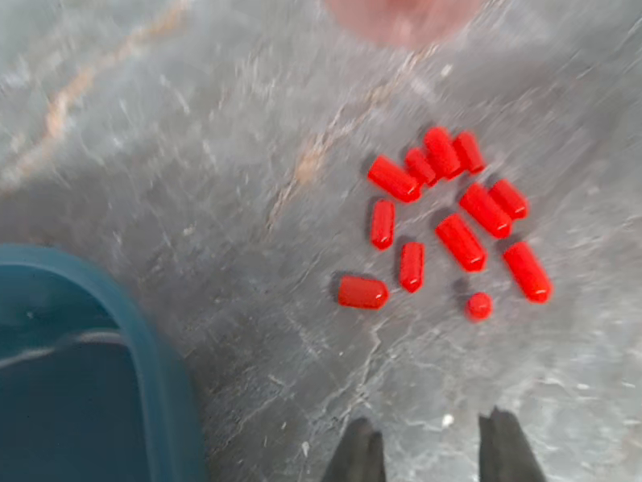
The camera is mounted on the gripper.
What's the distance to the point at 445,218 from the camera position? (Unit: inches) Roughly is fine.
9
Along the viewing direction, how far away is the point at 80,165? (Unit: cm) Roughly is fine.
25
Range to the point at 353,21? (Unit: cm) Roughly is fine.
24
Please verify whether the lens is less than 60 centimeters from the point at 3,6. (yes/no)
Yes
